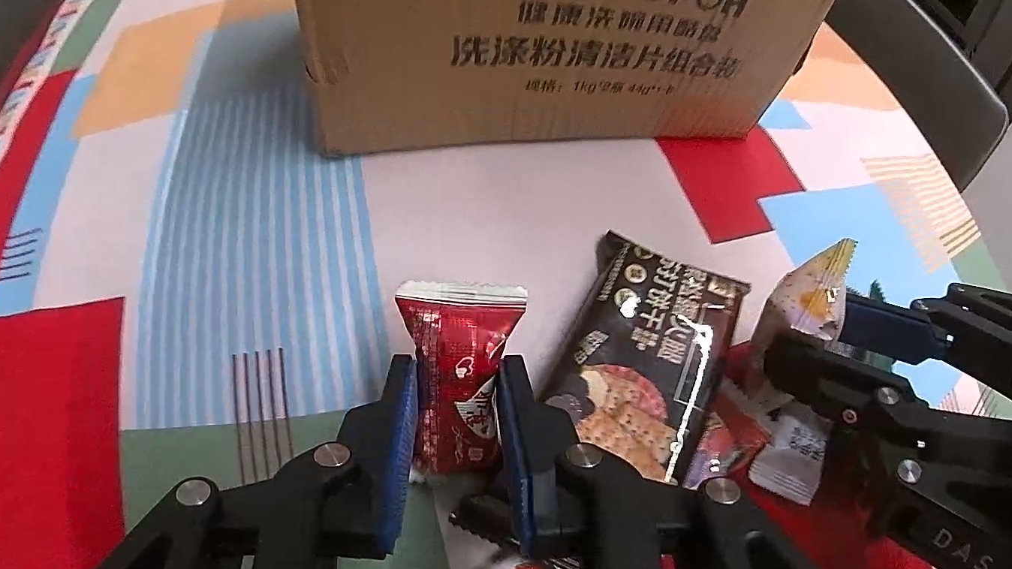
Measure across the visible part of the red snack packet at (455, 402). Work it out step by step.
Physical size: about 5.4 cm
Endpoints: (453, 472), (461, 284)
Size in the image = sqrt((461 - 453)^2 + (472 - 284)^2) = 188 px
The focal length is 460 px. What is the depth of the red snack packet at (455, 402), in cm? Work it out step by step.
Distance from the camera = focal length * physical size / size in the image = 460 * 5.4 / 188 = 13.2 cm
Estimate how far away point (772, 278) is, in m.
0.179
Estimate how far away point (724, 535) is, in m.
0.055
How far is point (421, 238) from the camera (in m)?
0.177
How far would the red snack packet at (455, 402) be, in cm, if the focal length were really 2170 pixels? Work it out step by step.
Distance from the camera = focal length * physical size / size in the image = 2170 * 5.4 / 188 = 62.3 cm
